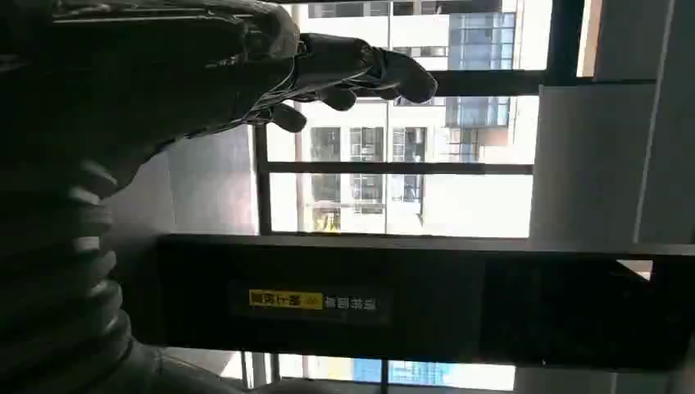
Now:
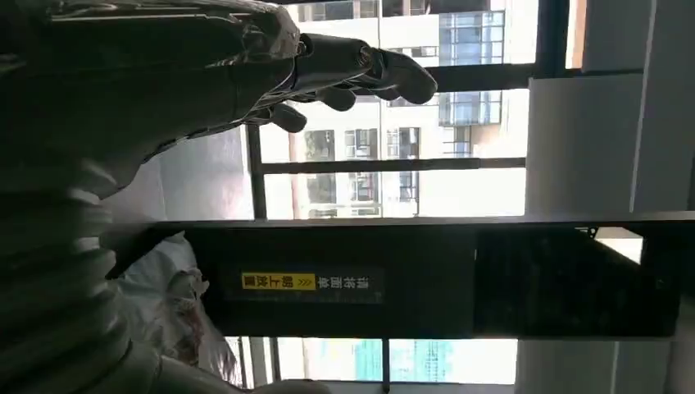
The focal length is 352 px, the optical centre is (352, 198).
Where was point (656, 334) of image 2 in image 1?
[664, 368]
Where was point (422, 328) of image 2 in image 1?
[427, 351]
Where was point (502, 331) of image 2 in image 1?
[507, 357]
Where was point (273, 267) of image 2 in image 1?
[280, 284]
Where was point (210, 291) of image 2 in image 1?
[216, 307]
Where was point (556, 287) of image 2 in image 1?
[563, 317]
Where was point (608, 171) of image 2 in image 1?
[615, 180]
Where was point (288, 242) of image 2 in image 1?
[295, 261]
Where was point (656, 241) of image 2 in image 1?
[667, 276]
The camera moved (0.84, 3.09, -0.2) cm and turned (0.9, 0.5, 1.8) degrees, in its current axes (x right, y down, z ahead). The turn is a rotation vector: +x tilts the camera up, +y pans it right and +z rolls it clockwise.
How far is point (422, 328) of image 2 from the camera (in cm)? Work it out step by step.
Match in image 1: (427, 351)
Lens distortion: small
With the camera's turn undone = (427, 351) rotated by (-0.9, -0.5, -1.8) degrees = (429, 355)
Shift in y = 355 - 328 = 27 px
Pixels from centre = 355 - 198 = 157 px
Depth = (focal length * move down - pixels from centre * move ahead) / shift = (352 * 3.09 - 157 * (-0.2)) / 27 = (1087.68 - (-31.4)) / 27 = 1119.08 / 27 = 41.4 cm
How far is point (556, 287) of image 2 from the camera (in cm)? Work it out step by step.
Match in image 1: (563, 317)
Lens distortion: small
With the camera's turn undone = (563, 317) rotated by (-0.9, -0.5, -1.8) degrees = (564, 316)
Shift in y = 316 - 287 = 29 px
Pixels from centre = 316 - 198 = 118 px
Depth = (focal length * move down - pixels from centre * move ahead) / shift = (352 * 3.09 - 118 * (-0.2)) / 29 = (1087.68 - (-23.6)) / 29 = 1111.28 / 29 = 38.3 cm
